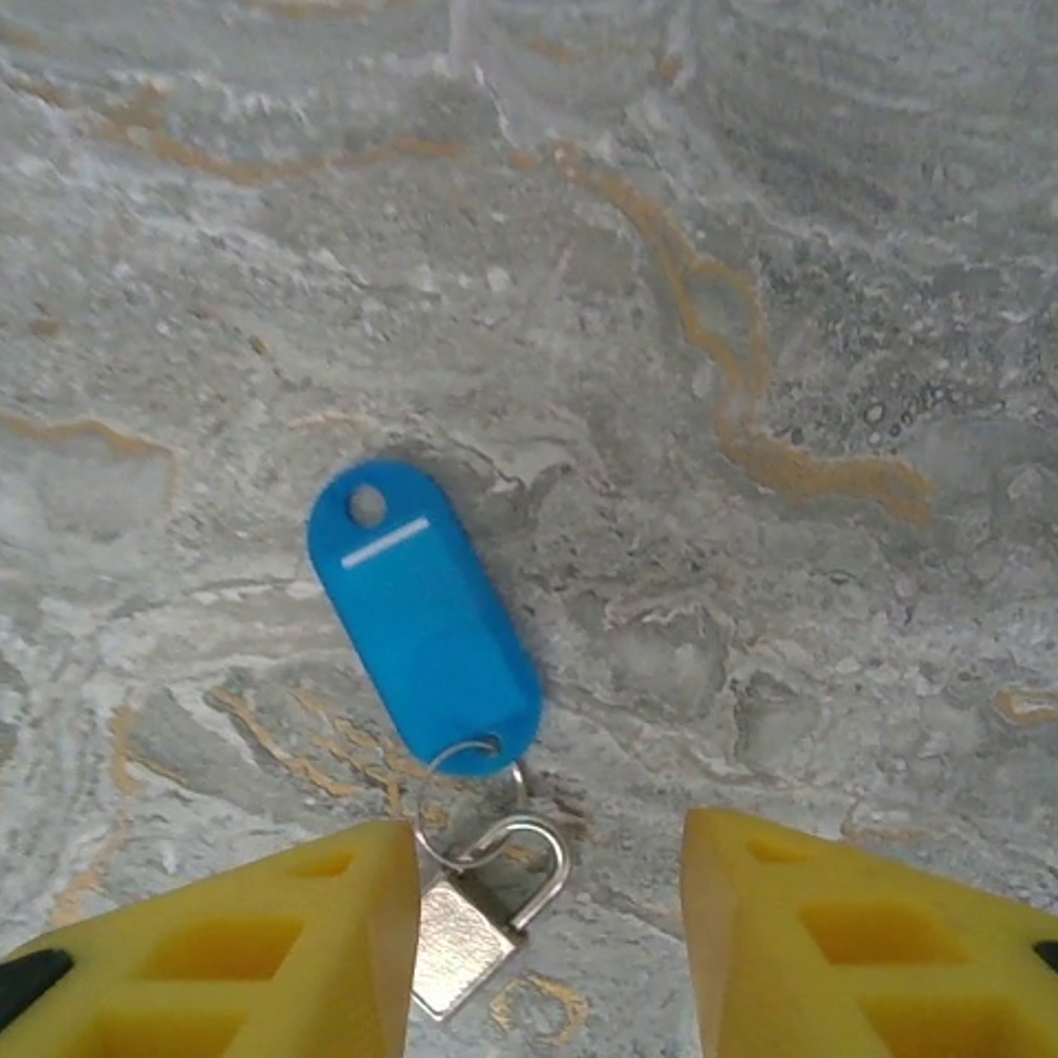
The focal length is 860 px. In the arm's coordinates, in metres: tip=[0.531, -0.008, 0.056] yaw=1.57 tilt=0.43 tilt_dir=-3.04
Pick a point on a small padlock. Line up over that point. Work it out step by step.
Small padlock: at (474, 922)
Where the gripper would land: (560, 763)
Gap right in the picture ≈ -0.013 m
Gap up in the picture ≈ -0.022 m
Picture right, in the arm's axes = (cos(yaw), sin(yaw)) = (cos(1.57), sin(1.57)) = (0.001, 1.000)
Picture up, in the arm's axes = (-sin(yaw), cos(yaw)) = (-1.000, 0.001)
Move = gap right × picture right + gap up × picture up = -0.013 × (0.001, 1.000) + (-0.022) × (-1.000, 0.001) = (0.022, -0.013) m
Target = tip + move = (0.531, -0.008) + (0.022, -0.013) = (0.553, -0.021) m
Length of the move = √(0.022² + (-0.013)²) = 0.026 m
Lined up to begin with (within 0.02 m)? 0.026 ≥ 0.02, so no
